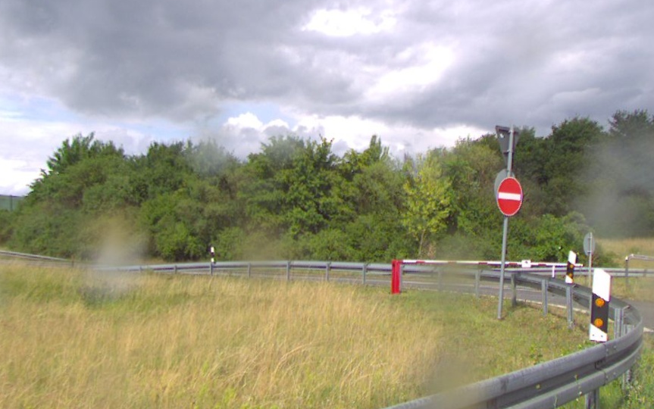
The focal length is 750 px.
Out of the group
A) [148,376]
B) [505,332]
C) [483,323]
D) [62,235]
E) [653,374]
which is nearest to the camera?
[653,374]

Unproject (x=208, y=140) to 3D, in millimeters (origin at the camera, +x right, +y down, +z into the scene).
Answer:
(-8900, -4661, 56743)

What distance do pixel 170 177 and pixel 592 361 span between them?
5642cm

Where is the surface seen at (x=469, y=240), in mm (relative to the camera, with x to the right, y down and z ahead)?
(8448, 2074, 45013)

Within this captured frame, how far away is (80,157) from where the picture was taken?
70526 mm

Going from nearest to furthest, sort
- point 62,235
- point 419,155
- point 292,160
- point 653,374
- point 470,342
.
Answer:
1. point 653,374
2. point 470,342
3. point 419,155
4. point 292,160
5. point 62,235

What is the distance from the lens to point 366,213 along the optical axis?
4685 centimetres

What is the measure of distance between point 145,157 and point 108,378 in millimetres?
62573

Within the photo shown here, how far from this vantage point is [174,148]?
64.8 meters

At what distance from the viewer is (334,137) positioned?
164 ft

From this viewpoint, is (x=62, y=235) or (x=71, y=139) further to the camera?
(x=71, y=139)

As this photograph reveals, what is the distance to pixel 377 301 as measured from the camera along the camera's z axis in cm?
1730

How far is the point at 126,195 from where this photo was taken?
59.8m

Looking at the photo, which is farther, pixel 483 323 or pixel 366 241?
pixel 366 241

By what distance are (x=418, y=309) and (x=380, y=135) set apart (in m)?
36.7

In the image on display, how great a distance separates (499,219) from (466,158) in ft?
14.1

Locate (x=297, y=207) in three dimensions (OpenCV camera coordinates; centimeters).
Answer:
(-190, 21, 4857)

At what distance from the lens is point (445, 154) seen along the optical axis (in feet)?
172

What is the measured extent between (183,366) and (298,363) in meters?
1.63

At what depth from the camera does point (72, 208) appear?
58903 mm

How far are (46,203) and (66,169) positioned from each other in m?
4.42

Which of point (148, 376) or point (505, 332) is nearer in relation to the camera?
point (148, 376)

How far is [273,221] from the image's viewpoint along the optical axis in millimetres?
49279
